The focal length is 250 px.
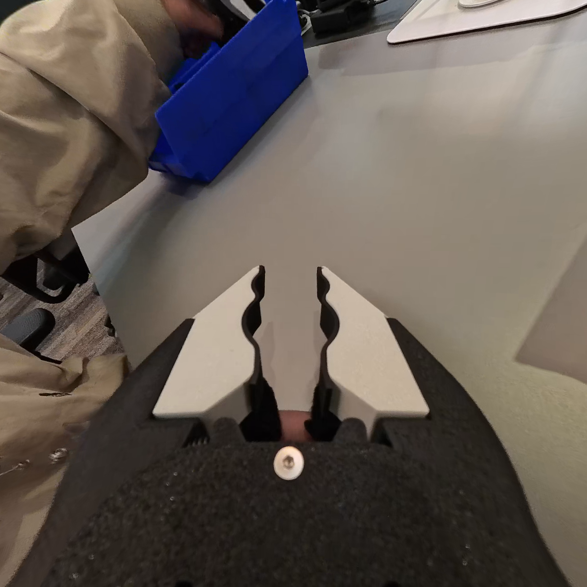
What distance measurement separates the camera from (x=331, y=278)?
119 mm

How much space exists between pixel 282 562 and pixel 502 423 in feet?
0.43

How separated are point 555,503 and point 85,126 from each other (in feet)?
1.51

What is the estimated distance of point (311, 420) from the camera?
5.91 inches

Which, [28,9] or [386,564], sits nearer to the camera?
[386,564]

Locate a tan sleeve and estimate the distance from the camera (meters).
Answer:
(72, 111), 0.268 meters

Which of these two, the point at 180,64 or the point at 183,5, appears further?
the point at 180,64

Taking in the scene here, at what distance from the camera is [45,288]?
1.16 metres

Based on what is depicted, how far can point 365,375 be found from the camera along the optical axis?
7.2cm

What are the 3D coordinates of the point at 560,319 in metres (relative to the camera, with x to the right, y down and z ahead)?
(0.138, 0.014, 0.127)

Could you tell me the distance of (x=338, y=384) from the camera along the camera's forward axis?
0.07 metres

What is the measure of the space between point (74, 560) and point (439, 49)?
0.47 m

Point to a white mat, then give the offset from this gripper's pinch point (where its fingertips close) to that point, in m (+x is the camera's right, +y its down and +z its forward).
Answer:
[476, 22], offset (0.211, -0.296, 0.131)

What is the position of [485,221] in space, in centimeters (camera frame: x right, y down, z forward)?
(13.2, -5.0, 16.9)

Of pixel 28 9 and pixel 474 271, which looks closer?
pixel 474 271

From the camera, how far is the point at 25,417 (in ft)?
0.63

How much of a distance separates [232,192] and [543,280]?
0.32 meters

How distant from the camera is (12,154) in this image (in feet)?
0.84

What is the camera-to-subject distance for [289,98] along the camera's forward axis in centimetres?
40.7
